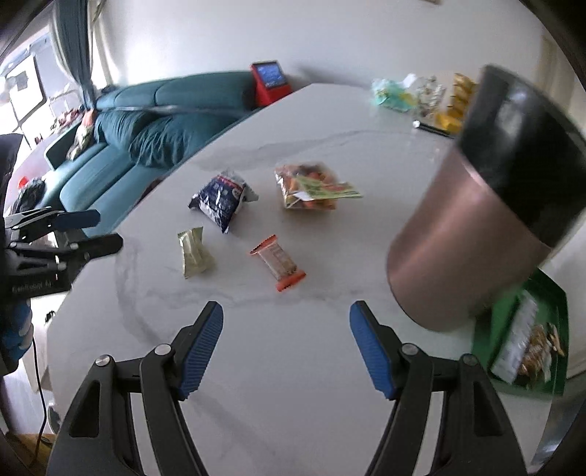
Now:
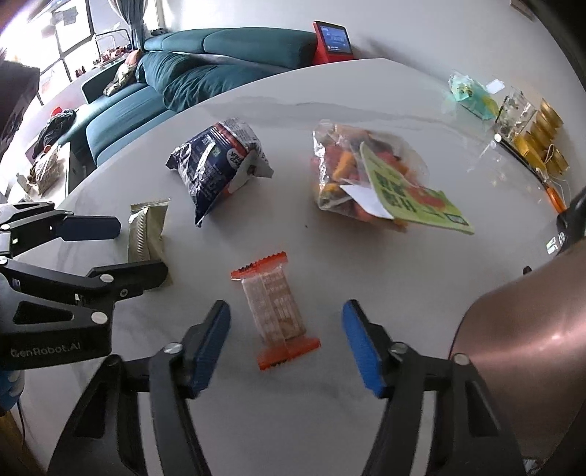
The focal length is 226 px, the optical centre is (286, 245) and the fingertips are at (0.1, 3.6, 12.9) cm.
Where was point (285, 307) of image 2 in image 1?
[282, 257]
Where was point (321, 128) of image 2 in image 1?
[278, 169]
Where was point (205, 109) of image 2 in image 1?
[195, 164]
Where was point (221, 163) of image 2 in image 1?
[230, 198]
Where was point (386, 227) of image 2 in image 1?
[324, 209]
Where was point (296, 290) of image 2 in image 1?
[286, 250]
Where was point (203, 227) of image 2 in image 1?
[227, 234]
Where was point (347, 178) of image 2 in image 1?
[296, 190]
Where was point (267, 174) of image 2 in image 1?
[254, 199]
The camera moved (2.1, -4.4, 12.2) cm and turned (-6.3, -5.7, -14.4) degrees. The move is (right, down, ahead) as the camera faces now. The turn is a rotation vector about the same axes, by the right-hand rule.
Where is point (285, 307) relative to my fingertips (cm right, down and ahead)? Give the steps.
Same point in image 1: (282, 257)
Lens distortion: small
With the camera's turn undone = (282, 257) rotated by (6.3, 5.7, 14.4) degrees = (305, 234)
Parallax in y = 234 - 307 = -73 px
Pixels from centre = 234 - 245 = -11 px
Depth = (focal length * move down - pixels from centre * move ahead) / parallax = (226 * (-4.4) - (-11) * 12.2) / (-73) = (-994.4 - (-134.2)) / (-73) = -860.2 / (-73) = 11.8 cm
Right of the camera = (x - centre x) * depth / focal length = (285 - 286) * 11.8 / 226 = -0.1 cm
Down from the camera = (y - centre y) * depth / focal length = (307 - 245) * 11.8 / 226 = 3.2 cm
From the fingertips = (right, down, depth) - fingertips = (-0.1, 3.2, 11.8) - (0.1, 3.6, 12.9) = (-0.2, -0.4, -1.1) cm
Would the fingertips close on that exact spot? yes
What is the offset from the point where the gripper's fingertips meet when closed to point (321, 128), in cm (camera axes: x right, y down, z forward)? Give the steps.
Same point in image 1: (278, 169)
Lens distortion: too large to triangulate
Estimated depth: about 13.1 cm
Right of the camera: about 2.3 cm
Down from the camera: about -7.6 cm
From the fingertips = (right, down, depth) - fingertips = (2.3, -7.6, 13.1) - (0.1, 3.6, 12.9) = (2.2, -11.2, 0.2) cm
Would the fingertips close on that exact spot? no
